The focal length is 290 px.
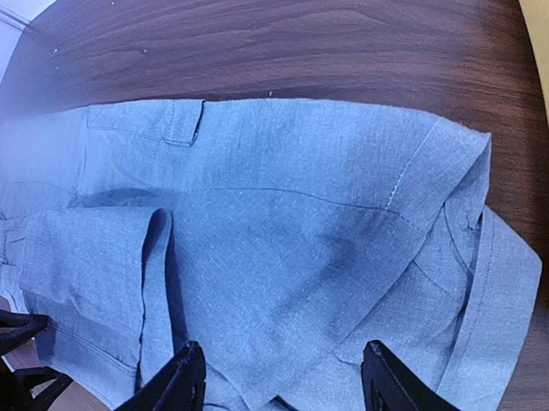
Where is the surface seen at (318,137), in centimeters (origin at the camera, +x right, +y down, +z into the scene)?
(1.8, -3.1, 13.1)

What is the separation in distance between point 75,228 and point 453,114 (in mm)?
252

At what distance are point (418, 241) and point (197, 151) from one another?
0.440 feet

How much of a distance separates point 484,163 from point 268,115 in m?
0.109

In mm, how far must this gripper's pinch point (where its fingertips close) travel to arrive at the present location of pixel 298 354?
49

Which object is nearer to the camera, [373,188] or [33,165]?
[373,188]

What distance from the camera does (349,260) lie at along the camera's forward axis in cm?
13.5

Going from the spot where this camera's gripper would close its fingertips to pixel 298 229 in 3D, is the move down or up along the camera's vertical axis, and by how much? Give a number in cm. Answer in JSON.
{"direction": "up", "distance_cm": 4.2}

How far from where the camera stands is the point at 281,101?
0.473 feet

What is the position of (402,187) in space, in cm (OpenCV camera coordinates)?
(5.7, -0.8, 12.5)

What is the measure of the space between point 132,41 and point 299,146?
232 mm

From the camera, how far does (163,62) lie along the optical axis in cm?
21.5

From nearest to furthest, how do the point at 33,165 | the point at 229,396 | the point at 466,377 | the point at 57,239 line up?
the point at 466,377
the point at 229,396
the point at 57,239
the point at 33,165

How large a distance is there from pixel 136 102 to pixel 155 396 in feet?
0.703

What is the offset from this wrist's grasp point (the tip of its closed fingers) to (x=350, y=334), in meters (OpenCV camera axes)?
(0.034, 0.010, 0.039)

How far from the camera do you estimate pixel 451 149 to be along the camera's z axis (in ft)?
0.345

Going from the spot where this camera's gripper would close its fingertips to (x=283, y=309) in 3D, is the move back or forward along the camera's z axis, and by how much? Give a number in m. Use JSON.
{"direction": "forward", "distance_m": 0.050}

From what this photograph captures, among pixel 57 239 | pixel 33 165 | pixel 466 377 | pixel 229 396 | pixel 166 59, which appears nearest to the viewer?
pixel 466 377

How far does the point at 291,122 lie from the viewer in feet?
0.461

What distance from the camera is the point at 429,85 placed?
14.4 cm

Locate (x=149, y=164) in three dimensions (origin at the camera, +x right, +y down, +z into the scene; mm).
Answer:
(-88, -27, 185)

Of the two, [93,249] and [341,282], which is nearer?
[341,282]

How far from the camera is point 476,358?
0.104 metres

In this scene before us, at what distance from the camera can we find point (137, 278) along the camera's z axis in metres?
0.154

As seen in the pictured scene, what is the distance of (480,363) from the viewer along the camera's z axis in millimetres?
103

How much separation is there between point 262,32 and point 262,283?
0.559ft

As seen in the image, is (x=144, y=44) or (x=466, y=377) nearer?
(x=466, y=377)
